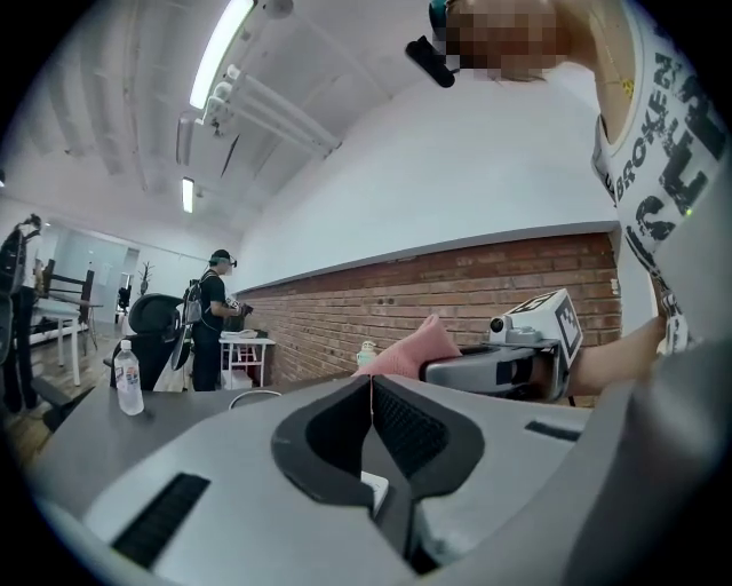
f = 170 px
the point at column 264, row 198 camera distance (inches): 113.6
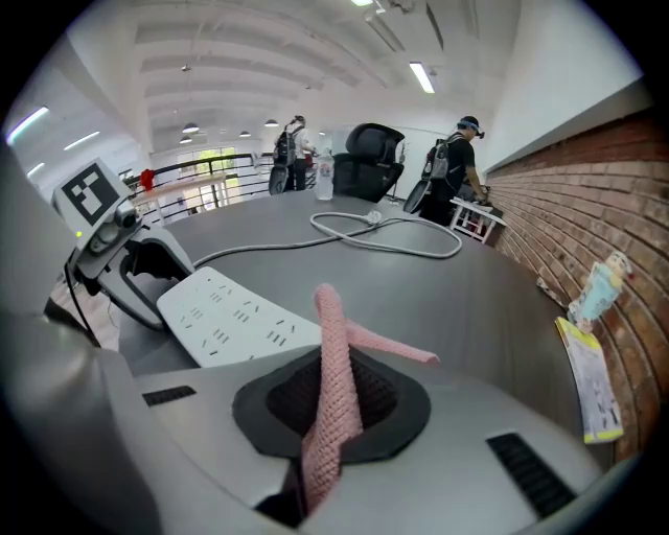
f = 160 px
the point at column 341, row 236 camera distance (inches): 12.9
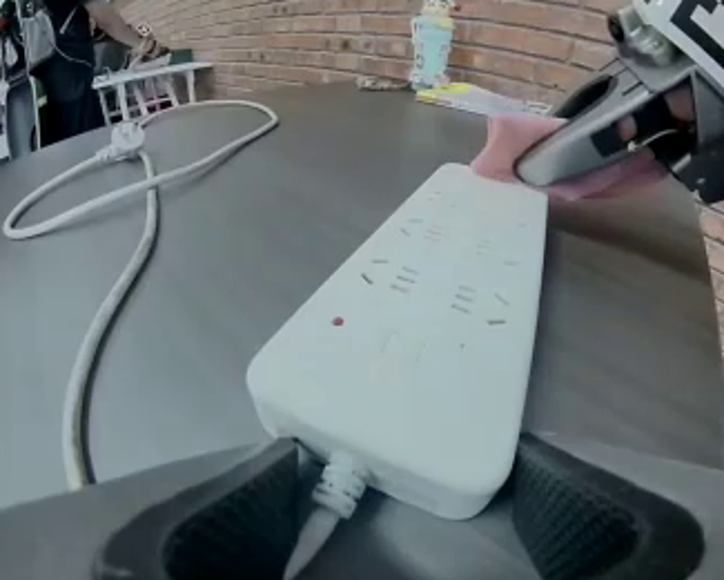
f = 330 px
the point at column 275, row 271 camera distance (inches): 7.4
